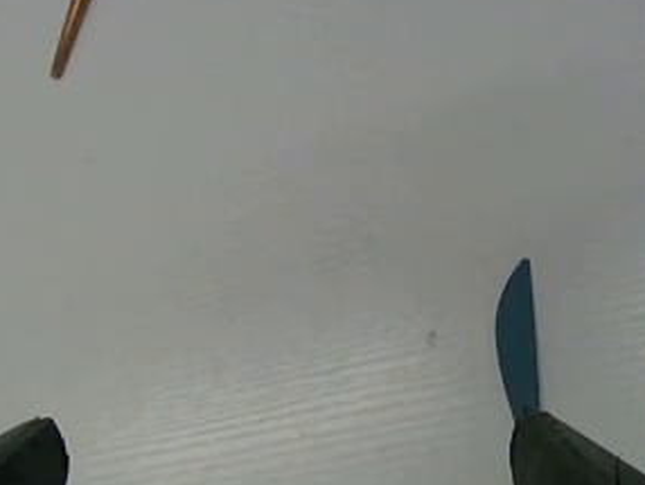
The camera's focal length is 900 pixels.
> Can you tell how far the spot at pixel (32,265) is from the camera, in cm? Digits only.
40.5
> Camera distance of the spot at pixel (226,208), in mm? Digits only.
376
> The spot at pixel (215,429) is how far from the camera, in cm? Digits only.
35.7
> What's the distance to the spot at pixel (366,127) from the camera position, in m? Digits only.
0.361
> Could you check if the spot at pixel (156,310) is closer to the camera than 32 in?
yes
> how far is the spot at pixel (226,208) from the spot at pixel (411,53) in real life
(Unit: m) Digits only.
0.098
